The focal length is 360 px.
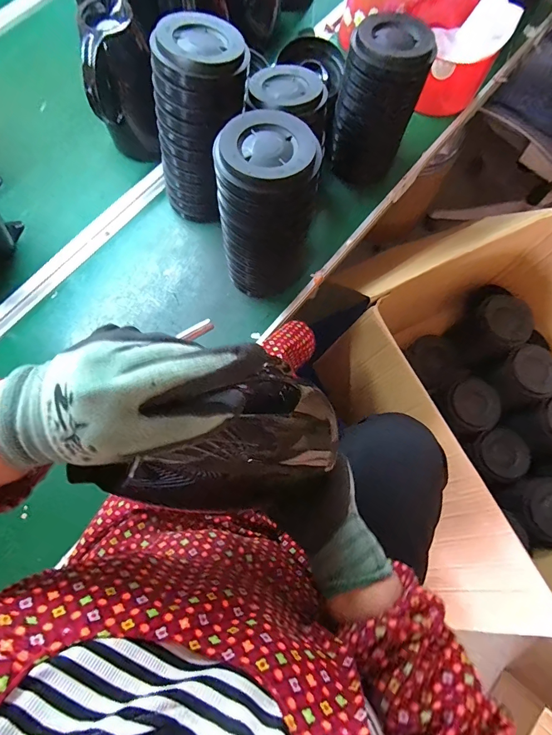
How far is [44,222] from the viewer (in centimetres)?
66.3

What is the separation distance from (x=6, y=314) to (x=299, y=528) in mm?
579

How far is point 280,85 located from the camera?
54.7 centimetres

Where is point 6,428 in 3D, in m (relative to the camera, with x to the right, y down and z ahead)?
(-0.165, 0.038, 0.224)

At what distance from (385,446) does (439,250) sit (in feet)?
1.46

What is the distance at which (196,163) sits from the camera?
573 mm

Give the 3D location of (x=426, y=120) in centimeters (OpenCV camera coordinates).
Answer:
(29.3, -48.1, 71.0)

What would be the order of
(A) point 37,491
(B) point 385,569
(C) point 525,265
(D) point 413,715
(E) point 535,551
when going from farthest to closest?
(C) point 525,265
(E) point 535,551
(A) point 37,491
(B) point 385,569
(D) point 413,715

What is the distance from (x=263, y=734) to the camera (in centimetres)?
19.7

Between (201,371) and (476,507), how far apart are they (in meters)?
0.56

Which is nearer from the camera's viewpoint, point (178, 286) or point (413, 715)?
point (413, 715)

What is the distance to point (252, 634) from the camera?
249 millimetres

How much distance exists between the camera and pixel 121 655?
0.22m

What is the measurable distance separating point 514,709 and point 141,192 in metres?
1.77

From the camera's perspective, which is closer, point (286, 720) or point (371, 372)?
point (286, 720)

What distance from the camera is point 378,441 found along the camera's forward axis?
0.48 metres

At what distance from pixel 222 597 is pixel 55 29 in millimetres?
1037

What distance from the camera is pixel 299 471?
13.20 inches

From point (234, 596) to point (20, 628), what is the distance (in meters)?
0.14

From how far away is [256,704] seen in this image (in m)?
0.21

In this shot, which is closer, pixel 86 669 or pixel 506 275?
pixel 86 669

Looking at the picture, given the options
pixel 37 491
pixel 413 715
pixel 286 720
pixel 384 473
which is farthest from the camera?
pixel 37 491

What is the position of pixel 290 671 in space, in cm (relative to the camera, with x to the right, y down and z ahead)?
(0.9, 19.4, 23.2)
